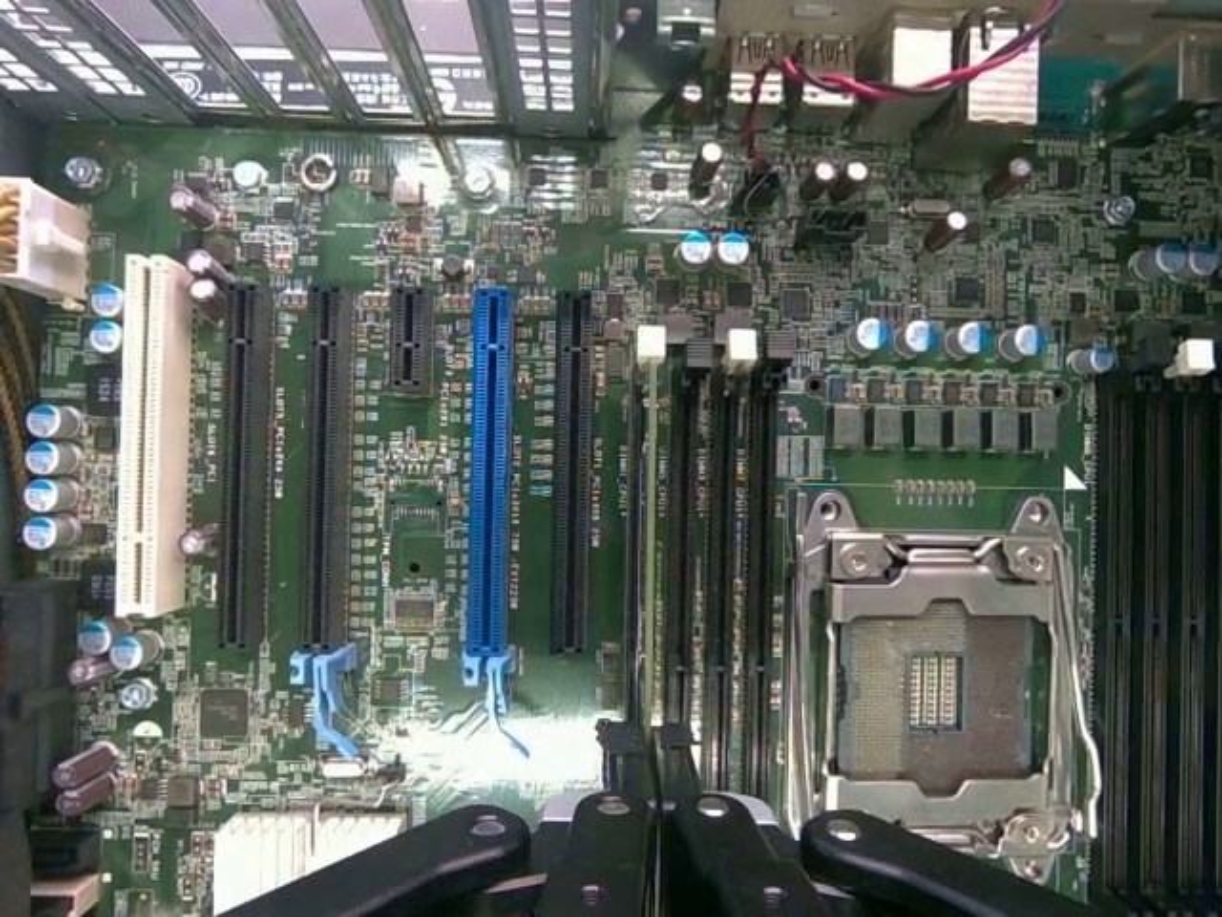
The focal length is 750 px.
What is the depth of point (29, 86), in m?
0.176
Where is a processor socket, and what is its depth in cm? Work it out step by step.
Location: (938, 660)
Endpoints: (785, 679), (1081, 688)
Apparent span = √((1081 - 785)² + (688 - 679)²) = 296 px
Physical span ≈ 7.8 cm
Distance from the camera = focal length · physical span / apparent span = 750 · 7.8 / 296 = 19.8 cm
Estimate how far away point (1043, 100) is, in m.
0.194
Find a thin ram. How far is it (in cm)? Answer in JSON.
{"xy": [634, 553], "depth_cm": 19.4}
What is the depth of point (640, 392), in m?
0.194
